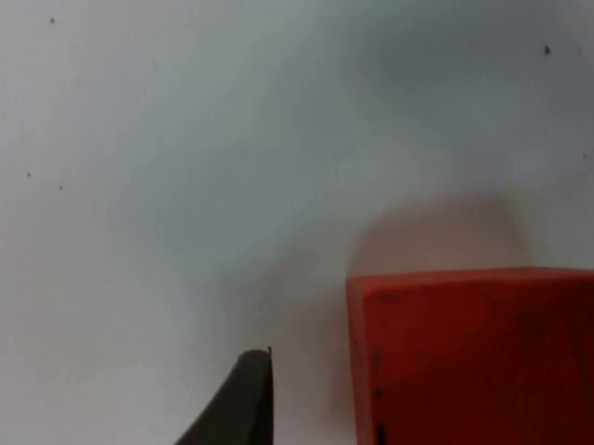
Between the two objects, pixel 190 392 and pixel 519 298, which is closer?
pixel 519 298

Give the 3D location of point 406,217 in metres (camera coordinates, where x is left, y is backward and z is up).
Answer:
(-0.028, -0.143, 0.005)

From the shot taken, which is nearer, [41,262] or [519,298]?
[519,298]

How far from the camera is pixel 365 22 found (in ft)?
0.48

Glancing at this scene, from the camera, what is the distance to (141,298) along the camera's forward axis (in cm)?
14.4

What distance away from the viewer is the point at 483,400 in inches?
3.74

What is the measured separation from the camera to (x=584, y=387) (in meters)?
0.10

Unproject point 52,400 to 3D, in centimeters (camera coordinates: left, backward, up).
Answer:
(6.1, -14.3, -4.1)

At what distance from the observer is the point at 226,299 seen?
143 millimetres

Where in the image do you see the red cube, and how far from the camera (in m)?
[473, 357], 0.095 m

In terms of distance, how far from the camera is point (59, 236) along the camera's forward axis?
14.5 centimetres

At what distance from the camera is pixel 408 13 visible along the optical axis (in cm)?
14.5

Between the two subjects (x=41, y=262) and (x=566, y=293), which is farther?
(x=41, y=262)

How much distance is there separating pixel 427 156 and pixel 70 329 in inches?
3.95

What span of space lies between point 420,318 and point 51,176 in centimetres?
10.2

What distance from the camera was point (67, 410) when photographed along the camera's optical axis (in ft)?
0.47

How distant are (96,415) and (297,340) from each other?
0.05 meters

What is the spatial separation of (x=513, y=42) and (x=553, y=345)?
0.278 ft
